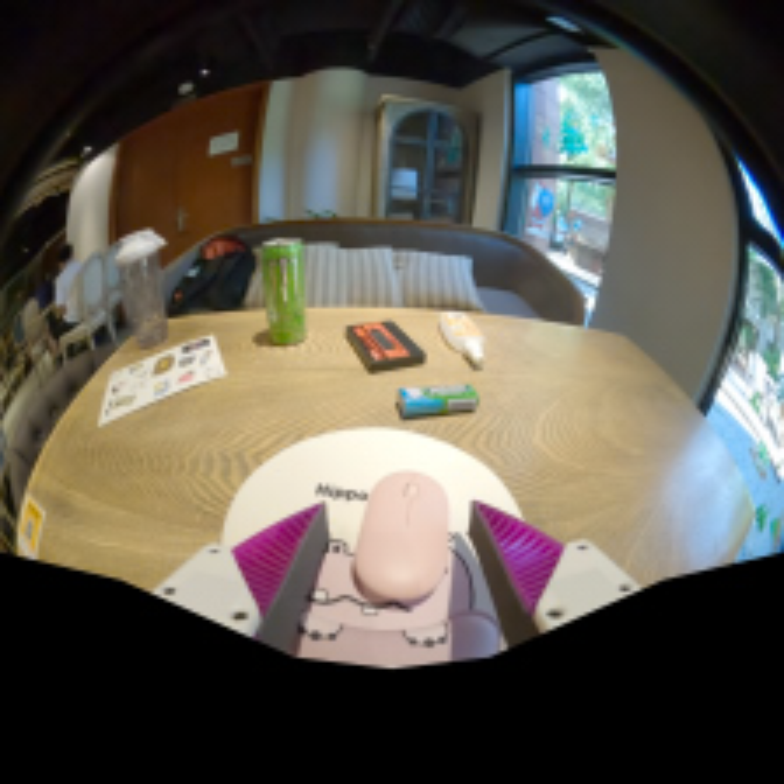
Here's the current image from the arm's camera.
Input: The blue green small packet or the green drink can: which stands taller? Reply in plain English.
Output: Of the blue green small packet and the green drink can, the green drink can is taller.
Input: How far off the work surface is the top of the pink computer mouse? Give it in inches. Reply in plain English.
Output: The top of the pink computer mouse is 1 inch above the work surface.
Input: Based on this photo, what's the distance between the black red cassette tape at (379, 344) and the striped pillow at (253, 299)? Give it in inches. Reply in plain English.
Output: The black red cassette tape at (379, 344) and the striped pillow at (253, 299) are 37 inches apart.
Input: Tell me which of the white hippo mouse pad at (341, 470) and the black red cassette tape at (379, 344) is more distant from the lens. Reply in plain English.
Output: Of the pair the white hippo mouse pad at (341, 470) and the black red cassette tape at (379, 344), the one farther out is the black red cassette tape.
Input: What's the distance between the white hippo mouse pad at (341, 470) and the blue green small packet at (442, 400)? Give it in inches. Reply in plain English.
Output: The distance from the white hippo mouse pad at (341, 470) to the blue green small packet at (442, 400) is 5 inches.
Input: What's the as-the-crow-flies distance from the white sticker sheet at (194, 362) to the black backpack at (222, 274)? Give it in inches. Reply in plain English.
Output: Between the white sticker sheet at (194, 362) and the black backpack at (222, 274), the distance is 38 inches.
